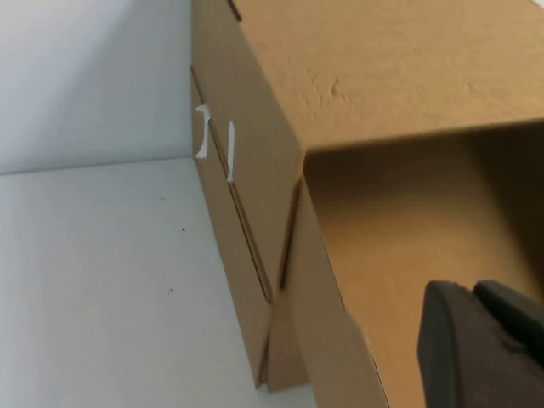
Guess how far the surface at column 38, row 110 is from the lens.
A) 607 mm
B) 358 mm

A) 607 mm

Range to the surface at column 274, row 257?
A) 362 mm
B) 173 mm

A) 362 mm

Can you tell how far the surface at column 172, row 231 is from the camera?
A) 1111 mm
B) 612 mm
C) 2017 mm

B) 612 mm

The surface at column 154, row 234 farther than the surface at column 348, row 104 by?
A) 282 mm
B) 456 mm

A) 282 mm

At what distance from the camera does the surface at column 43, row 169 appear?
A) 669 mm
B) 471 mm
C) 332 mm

A) 669 mm

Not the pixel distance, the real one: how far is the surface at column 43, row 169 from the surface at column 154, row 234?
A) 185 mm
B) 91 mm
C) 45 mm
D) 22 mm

A) 185 mm

